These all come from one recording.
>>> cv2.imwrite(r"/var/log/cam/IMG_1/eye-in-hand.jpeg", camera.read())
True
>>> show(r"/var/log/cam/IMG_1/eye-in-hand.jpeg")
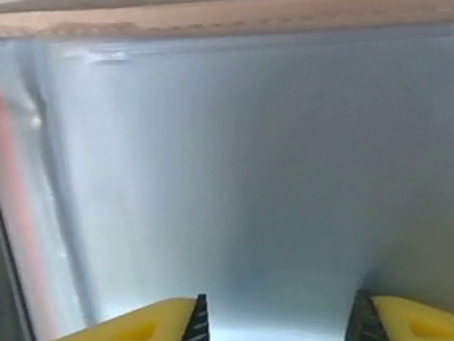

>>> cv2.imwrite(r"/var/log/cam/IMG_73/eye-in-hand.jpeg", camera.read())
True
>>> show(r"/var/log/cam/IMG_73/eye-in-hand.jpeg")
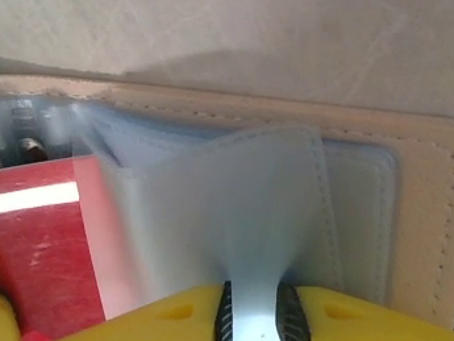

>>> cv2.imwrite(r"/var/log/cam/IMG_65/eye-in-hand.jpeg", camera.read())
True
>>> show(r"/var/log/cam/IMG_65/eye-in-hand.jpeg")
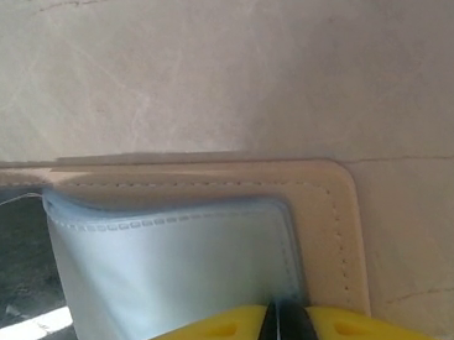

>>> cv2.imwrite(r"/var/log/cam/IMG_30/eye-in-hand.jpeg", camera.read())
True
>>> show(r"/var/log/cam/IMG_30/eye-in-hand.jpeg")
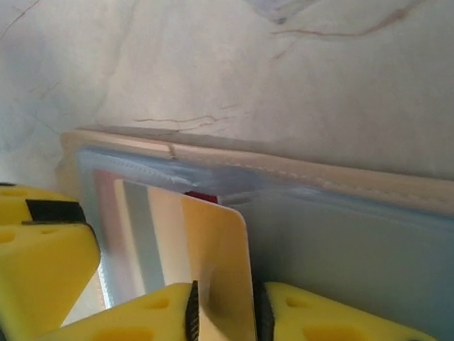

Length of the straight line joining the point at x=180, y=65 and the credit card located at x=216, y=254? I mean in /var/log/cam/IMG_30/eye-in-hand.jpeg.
About 0.048 m.
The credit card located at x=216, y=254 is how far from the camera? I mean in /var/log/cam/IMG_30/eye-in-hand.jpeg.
0.096 m.
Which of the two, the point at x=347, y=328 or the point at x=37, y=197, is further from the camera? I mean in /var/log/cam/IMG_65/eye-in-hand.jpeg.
The point at x=37, y=197, by depth.
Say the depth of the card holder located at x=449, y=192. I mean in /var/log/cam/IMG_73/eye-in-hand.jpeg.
It's roughly 0.076 m from the lens.
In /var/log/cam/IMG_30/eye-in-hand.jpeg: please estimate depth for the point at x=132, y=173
The depth is 0.124 m.
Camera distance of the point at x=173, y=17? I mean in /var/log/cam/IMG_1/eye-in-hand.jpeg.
0.089 m or so.
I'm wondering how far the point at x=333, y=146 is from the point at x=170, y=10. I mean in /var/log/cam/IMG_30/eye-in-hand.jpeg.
About 0.051 m, straight-line.
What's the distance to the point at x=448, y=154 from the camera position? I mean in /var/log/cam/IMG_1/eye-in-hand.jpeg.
Around 0.085 m.
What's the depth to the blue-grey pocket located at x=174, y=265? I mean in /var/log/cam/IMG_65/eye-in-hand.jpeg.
I'd say 0.094 m.
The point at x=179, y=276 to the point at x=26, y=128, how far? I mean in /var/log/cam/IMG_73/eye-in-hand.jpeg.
0.041 m or so.
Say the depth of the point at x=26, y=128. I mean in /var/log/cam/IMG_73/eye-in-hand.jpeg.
It's about 0.100 m away.
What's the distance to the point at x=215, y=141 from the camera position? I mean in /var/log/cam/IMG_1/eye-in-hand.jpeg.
0.094 m or so.
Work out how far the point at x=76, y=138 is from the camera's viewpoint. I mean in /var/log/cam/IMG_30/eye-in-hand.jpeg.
0.139 m or so.
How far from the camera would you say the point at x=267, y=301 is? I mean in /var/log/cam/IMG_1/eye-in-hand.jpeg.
Maybe 0.106 m.
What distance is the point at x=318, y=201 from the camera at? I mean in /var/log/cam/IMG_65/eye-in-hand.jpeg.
The camera is 0.080 m from the point at x=318, y=201.
